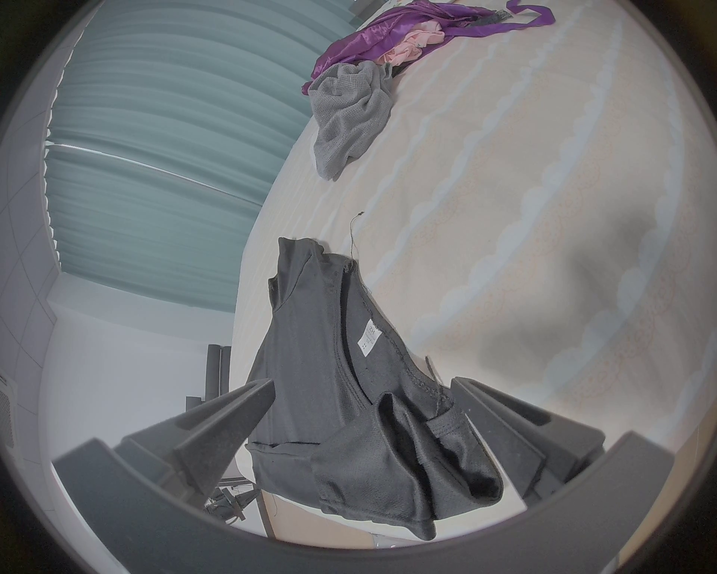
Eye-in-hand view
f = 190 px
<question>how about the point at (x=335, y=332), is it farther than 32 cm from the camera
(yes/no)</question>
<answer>No.</answer>
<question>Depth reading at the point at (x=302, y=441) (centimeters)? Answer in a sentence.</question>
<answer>It's roughly 22.3 cm from the lens.</answer>
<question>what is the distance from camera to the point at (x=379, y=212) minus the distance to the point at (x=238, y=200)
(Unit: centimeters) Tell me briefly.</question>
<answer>Something like -107.4 cm.</answer>
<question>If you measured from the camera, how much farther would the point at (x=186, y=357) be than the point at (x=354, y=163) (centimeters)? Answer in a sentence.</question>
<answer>My estimate is 139.2 cm.</answer>
